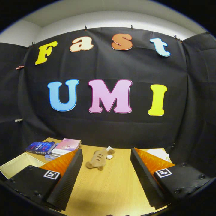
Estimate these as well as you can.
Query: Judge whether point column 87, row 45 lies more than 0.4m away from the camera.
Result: yes
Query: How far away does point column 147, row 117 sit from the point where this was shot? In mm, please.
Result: 779mm
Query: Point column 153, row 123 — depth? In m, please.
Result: 0.781m
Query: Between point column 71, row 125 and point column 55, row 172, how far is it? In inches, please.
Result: 33.5in
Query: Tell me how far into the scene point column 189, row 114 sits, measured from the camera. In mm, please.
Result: 684mm
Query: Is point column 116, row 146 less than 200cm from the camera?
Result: yes
